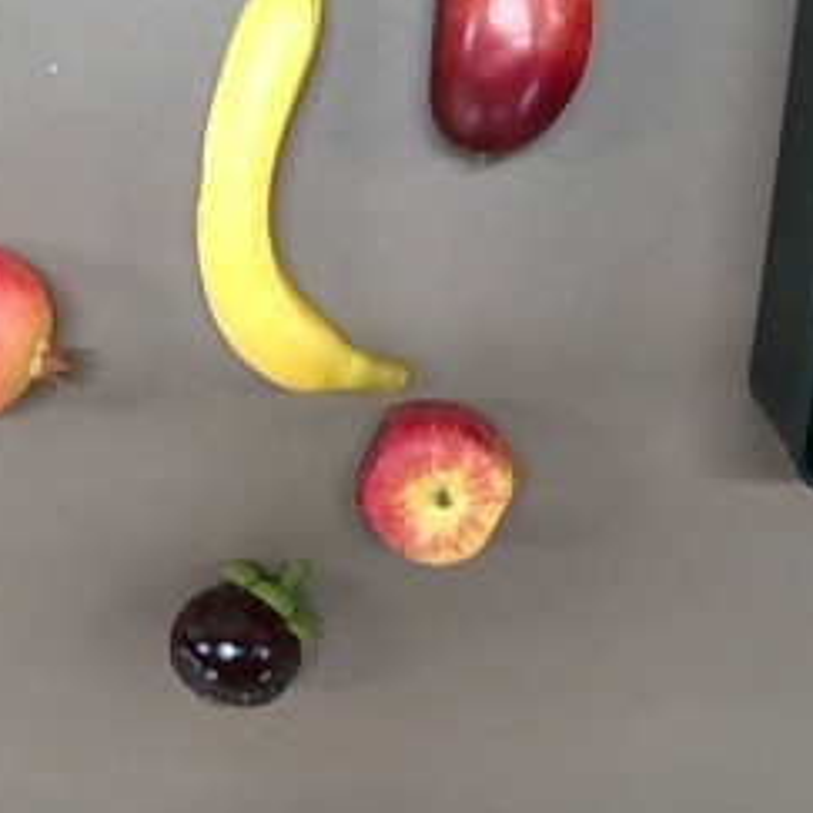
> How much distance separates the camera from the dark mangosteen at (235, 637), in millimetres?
about 576 millimetres
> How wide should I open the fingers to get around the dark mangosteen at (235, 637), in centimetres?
about 6.4 centimetres
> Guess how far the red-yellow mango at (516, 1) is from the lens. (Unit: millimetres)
about 502 millimetres
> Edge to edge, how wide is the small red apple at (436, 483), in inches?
about 2.5 inches
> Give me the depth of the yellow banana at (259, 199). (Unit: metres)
about 0.549 metres
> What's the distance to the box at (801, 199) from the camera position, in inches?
about 20.5 inches
